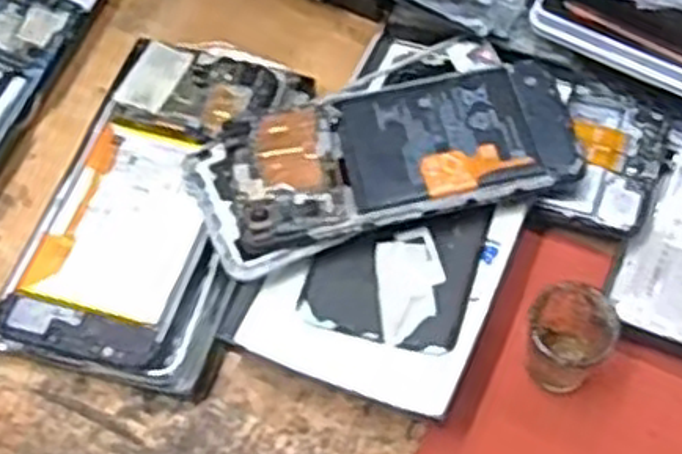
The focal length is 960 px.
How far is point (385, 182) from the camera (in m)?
0.433
